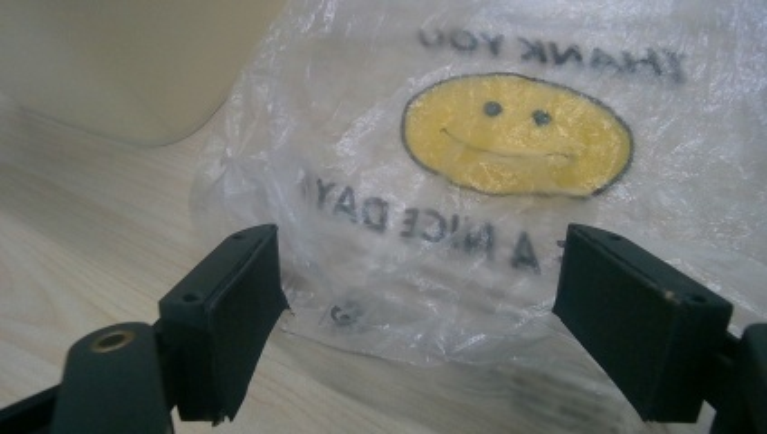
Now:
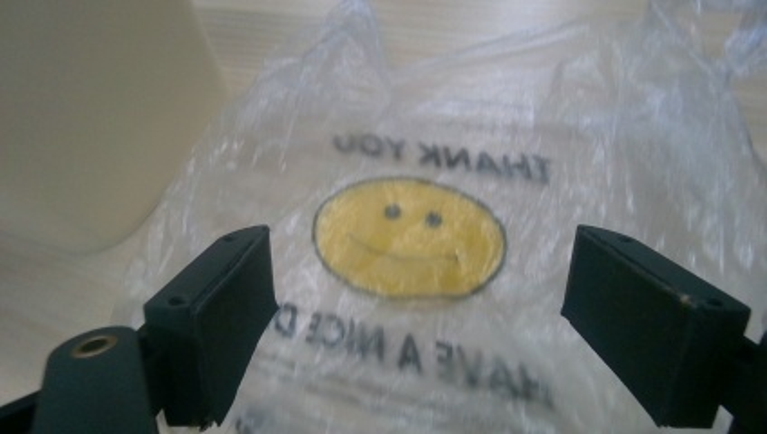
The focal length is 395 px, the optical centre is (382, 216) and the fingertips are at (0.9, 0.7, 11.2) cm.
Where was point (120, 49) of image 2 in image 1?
out of view
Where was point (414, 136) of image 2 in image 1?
[514, 30]
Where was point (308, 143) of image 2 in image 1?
[390, 38]
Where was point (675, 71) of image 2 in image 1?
out of view
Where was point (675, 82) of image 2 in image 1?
out of view
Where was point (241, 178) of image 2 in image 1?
[319, 69]
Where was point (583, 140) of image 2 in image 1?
[728, 32]
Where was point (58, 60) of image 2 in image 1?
out of view
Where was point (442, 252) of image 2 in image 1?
[554, 151]
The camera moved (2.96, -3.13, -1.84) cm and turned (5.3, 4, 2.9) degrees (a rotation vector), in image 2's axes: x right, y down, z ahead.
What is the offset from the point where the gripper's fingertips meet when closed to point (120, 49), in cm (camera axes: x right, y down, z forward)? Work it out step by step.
Same point in image 1: out of view, so can't triangulate
Depth ≈ 18.0 cm
Right of the camera ≈ -12.1 cm
Down from the camera ≈ -7.7 cm
From the fingertips = (right, down, depth) - fingertips = (-12.1, -7.7, 18.0) - (0.9, 0.7, 11.2) = (-13.0, -8.4, 6.8) cm
Between the fingers? no
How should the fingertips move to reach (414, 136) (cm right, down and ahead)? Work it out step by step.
Same point in image 1: (514, 30)
Lens distortion: small
Without the rotation = (514, 30) rotated by (-5.3, -4, -2.9) degrees = (472, 71)
Shift in y = 71 - 136 = -65 px
Pixels from centre = 71 - 216 = -145 px
Depth = (focal length · move down - pixels from centre · move ahead) / shift = (395 · (-3.13) - (-145) · (-1.84)) / (-65) = (-1236.35 - 266.8) / (-65) = -1503.15 / (-65) = 23.1 cm
Right of the camera = (x - centre x) · depth / focal length = (414 - 382) · 23.1 / 395 = 1.9 cm
Down from the camera = (y - centre y) · depth / focal length = (136 - 216) · 23.1 / 395 = -4.7 cm
From the fingertips = (right, down, depth) - fingertips = (1.9, -4.7, 23.1) - (0.9, 0.7, 11.2) = (1.0, -5.4, 11.9) cm
Between the fingers? no
